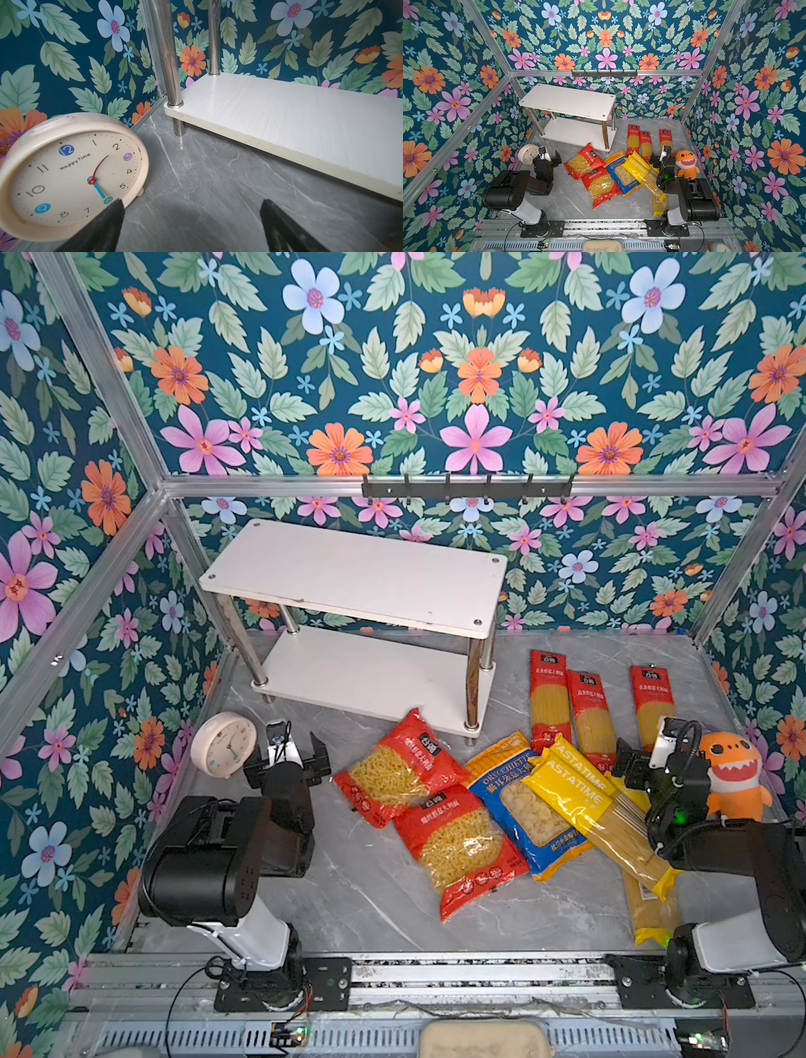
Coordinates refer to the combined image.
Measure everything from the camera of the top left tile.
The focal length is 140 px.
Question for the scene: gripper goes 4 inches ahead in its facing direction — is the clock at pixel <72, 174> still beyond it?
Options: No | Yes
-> No
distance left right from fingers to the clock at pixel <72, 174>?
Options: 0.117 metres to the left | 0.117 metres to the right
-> 0.117 metres to the left
